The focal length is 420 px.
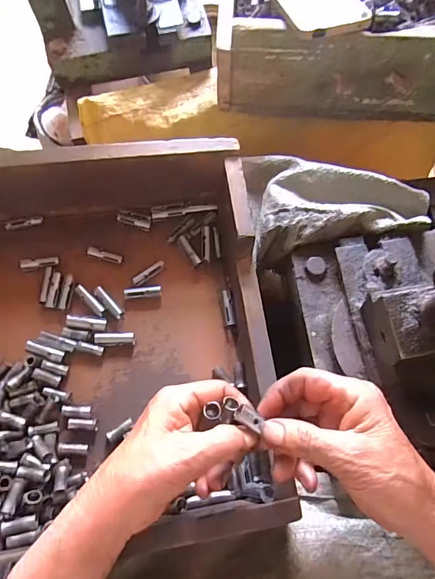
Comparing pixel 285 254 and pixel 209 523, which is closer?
pixel 209 523

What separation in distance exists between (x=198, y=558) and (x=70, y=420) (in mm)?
157

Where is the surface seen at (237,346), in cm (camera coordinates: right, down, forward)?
(2.0, 5.6, 42.1)

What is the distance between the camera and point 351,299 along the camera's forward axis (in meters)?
0.391

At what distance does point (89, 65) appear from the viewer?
55.6 cm

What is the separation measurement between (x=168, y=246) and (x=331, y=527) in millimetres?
298

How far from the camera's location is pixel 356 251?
405mm

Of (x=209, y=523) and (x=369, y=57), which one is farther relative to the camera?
(x=369, y=57)

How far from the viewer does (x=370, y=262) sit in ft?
1.295

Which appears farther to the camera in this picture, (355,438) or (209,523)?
(209,523)

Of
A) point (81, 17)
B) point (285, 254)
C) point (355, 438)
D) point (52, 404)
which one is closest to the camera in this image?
point (355, 438)

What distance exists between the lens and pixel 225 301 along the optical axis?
42.9 cm

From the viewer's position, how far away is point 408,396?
1.145 ft

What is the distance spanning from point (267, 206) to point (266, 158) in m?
0.064

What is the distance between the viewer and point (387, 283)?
15.05 inches

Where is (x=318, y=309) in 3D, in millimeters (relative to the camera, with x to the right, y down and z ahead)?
(96, 19, 405)

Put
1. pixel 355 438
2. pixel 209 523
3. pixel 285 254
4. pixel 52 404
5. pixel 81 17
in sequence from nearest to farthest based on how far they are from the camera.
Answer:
pixel 355 438, pixel 209 523, pixel 52 404, pixel 285 254, pixel 81 17

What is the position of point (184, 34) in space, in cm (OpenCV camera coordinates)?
(-4.4, -33.6, 54.7)

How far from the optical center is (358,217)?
1.344ft

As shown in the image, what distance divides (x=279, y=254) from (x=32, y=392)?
27.0 centimetres

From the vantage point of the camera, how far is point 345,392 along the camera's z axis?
0.283 meters

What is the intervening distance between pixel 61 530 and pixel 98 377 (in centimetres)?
15.6

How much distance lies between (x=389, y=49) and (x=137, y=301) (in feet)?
1.268
